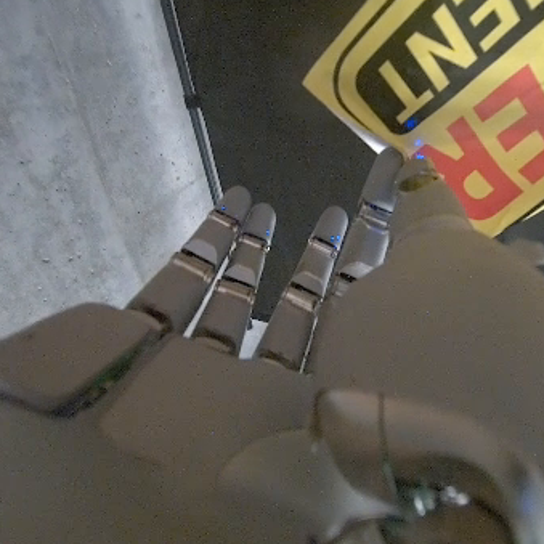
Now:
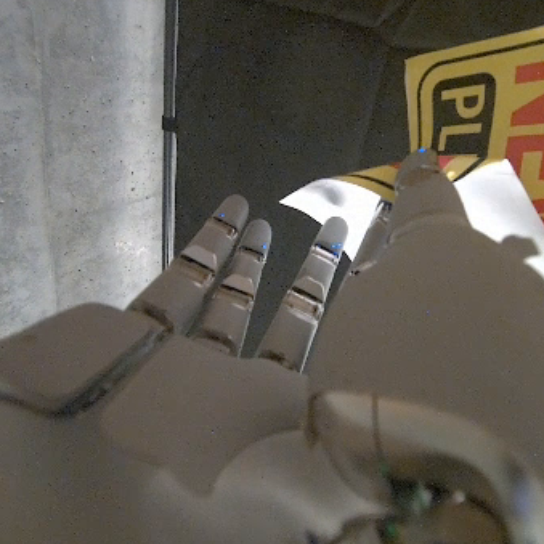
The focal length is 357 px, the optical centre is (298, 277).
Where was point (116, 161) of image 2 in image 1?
[156, 156]
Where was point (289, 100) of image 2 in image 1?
[300, 25]
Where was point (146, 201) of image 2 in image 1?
[192, 186]
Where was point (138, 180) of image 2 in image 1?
[180, 168]
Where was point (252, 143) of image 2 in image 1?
[275, 87]
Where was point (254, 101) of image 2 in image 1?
[265, 43]
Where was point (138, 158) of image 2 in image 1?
[174, 146]
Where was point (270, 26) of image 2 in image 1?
out of view
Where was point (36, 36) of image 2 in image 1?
[59, 58]
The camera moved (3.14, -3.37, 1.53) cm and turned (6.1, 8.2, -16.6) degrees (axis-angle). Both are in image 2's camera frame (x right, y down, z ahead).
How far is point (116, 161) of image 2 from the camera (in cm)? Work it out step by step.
Match in image 1: (156, 156)
Lens distortion: small, but non-square pixels can throw off triangulation
Estimated depth ~ 71.1 cm
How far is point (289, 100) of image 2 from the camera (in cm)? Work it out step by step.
Match in image 1: (300, 25)
Lens distortion: small, but non-square pixels can throw off triangulation
Estimated depth ~ 58.5 cm
